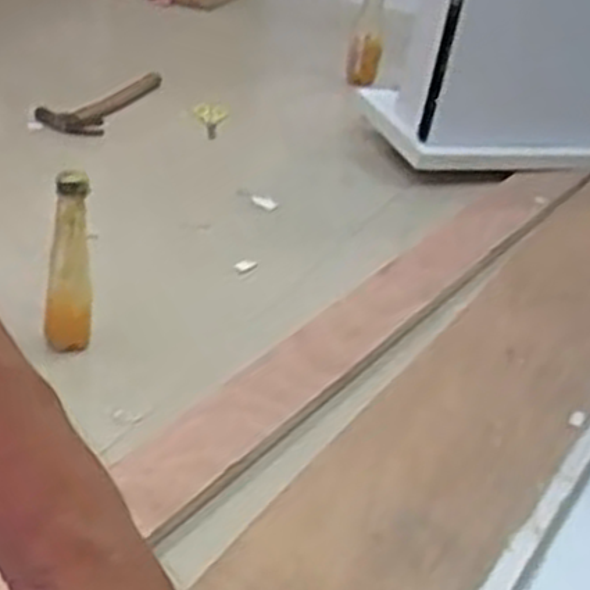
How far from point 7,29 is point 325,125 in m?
0.945

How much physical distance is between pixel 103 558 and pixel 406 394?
2.553 feet

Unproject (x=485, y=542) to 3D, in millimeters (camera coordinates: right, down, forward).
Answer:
(157, 206, 890)

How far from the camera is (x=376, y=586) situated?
0.828m

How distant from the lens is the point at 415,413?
3.459 ft

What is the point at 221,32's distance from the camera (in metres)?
2.211

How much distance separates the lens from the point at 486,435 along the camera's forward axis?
1038 millimetres

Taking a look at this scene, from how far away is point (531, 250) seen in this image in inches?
58.87

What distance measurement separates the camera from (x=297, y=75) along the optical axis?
2.051 meters

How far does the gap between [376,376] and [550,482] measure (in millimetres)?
228

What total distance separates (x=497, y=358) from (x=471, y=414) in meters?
0.148

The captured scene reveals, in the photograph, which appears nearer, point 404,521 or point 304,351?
point 404,521

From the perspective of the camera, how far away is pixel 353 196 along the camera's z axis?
69.82 inches

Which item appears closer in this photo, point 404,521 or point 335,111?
point 404,521

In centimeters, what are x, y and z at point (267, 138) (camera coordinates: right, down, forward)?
(-5.6, -29.9, 205.8)

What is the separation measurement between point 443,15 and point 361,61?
0.408 meters

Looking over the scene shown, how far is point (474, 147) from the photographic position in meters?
1.768

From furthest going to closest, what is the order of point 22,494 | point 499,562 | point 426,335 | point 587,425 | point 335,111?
point 335,111, point 426,335, point 587,425, point 499,562, point 22,494

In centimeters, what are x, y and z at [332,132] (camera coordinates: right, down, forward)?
(6.3, -28.5, 191.5)

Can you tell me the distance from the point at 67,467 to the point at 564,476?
75.1 cm

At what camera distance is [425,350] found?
1.126 metres

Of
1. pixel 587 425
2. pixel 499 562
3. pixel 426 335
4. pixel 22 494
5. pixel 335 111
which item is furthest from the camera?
pixel 335 111
